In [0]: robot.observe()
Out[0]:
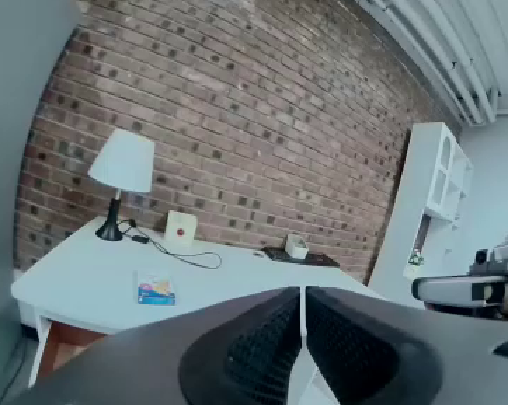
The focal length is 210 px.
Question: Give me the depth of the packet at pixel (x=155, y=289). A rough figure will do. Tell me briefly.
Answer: From where the picture was taken, the packet at pixel (x=155, y=289) is about 51 centimeters away.

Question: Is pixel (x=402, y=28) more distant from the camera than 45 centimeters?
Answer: Yes

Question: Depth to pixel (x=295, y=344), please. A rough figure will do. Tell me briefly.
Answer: From the lens, pixel (x=295, y=344) is about 10 centimeters away.

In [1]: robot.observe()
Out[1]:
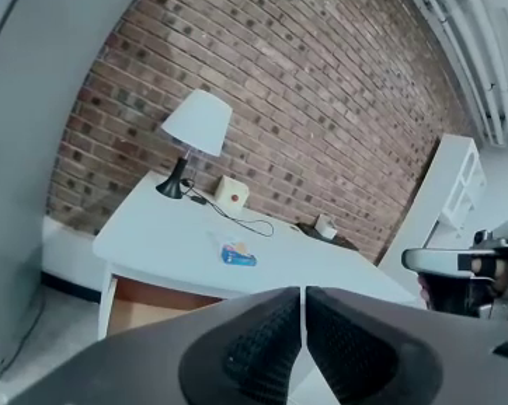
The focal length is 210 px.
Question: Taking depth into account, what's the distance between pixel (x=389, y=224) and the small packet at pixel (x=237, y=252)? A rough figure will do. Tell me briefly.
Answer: The distance separating pixel (x=389, y=224) and the small packet at pixel (x=237, y=252) is roughly 149 centimeters.

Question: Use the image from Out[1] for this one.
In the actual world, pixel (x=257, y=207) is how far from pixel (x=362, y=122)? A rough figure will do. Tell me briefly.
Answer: Pixel (x=257, y=207) and pixel (x=362, y=122) are 81 centimeters apart.

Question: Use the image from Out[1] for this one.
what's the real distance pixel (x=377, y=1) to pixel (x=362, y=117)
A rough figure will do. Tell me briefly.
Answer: Taking depth into account, pixel (x=377, y=1) and pixel (x=362, y=117) are 77 centimeters apart.

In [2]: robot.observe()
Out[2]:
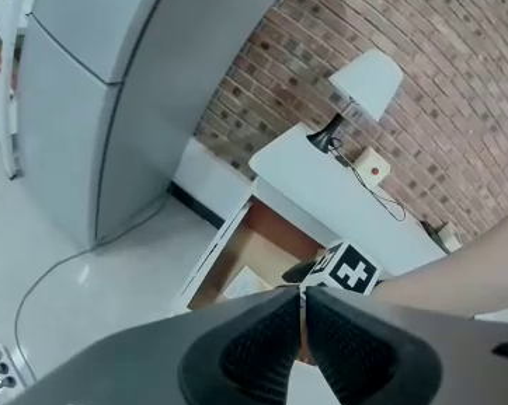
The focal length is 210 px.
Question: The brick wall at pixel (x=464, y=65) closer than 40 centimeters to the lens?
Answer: No

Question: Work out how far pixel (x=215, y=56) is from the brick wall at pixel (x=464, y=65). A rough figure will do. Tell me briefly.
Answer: Measured point to point, pixel (x=215, y=56) and the brick wall at pixel (x=464, y=65) are 100 centimeters apart.

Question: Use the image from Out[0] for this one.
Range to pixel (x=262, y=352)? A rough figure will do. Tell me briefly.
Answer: Pixel (x=262, y=352) sits 8 centimeters from the camera.

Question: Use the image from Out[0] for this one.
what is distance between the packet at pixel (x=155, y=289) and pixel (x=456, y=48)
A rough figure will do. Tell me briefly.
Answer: A straight line from the packet at pixel (x=155, y=289) to pixel (x=456, y=48) would be 230 centimeters long.

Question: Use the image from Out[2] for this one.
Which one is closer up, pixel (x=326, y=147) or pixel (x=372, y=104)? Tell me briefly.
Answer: Between pixel (x=326, y=147) and pixel (x=372, y=104), the one that comes first in depth is pixel (x=372, y=104).

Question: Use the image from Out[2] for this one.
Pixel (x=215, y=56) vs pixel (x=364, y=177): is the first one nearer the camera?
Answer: Yes

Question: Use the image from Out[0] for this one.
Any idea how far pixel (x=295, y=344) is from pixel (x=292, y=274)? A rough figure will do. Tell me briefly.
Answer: Straight-line distance, pixel (x=295, y=344) to pixel (x=292, y=274): 87 centimeters.

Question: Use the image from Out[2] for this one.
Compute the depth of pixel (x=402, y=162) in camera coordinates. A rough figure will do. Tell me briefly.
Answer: From the lens, pixel (x=402, y=162) is about 79 centimeters away.

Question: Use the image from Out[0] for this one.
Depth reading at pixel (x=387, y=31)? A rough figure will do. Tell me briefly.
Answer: The range from the camera to pixel (x=387, y=31) is 117 centimeters.

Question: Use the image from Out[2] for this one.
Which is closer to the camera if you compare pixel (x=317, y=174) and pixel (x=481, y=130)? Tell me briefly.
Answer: Of pixel (x=317, y=174) and pixel (x=481, y=130), the camera is closer to pixel (x=317, y=174).

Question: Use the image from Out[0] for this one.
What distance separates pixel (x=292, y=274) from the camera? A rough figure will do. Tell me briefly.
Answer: From the lens, pixel (x=292, y=274) is about 93 centimeters away.

